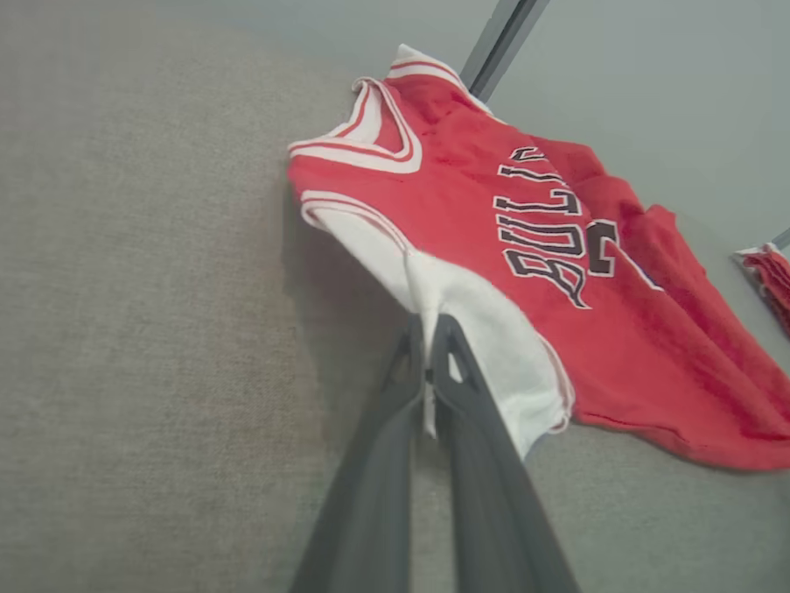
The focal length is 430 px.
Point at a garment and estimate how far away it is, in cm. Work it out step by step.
Location: (476, 195)
Opposite edges: (353, 111), (750, 469)
Span in pixels = sqrt((750 - 353)^2 + (469 - 111)^2) = 535 px
Actual span: about 34.8 cm
Distance from the camera = focal length * actual span / span in pixels = 430 * 34.8 / 535 = 28.0 cm
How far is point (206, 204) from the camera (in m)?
0.19
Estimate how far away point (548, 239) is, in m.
0.29
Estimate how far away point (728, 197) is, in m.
0.97
